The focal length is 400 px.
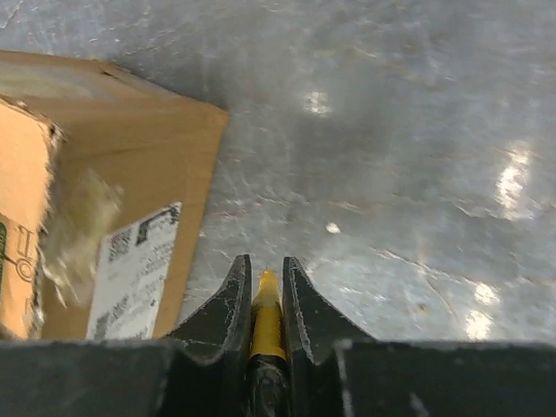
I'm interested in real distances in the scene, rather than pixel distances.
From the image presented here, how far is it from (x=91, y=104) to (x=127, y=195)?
0.148 ft

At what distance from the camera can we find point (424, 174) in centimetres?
21.9

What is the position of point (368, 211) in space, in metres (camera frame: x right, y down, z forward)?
(0.053, 0.001, 0.236)

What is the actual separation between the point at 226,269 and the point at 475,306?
162 millimetres

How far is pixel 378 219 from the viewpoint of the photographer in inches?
9.25

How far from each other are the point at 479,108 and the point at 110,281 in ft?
0.685

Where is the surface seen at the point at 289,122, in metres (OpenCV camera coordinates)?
(0.007, -0.052, 0.243)

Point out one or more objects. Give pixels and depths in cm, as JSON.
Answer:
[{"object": "box", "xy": [123, 156], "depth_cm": 18.0}, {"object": "white label", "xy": [139, 269], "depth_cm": 23.4}]

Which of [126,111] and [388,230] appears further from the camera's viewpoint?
[388,230]

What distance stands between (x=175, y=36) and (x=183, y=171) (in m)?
0.095

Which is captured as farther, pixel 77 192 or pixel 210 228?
pixel 210 228

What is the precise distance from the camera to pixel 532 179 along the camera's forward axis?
19.8 centimetres

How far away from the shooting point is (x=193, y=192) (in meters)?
0.259

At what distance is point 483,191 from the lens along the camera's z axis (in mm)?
209

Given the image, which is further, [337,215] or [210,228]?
[210,228]

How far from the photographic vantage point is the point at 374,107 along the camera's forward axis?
0.725ft

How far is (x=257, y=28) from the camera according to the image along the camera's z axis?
23.7cm

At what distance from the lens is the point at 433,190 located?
0.718 ft
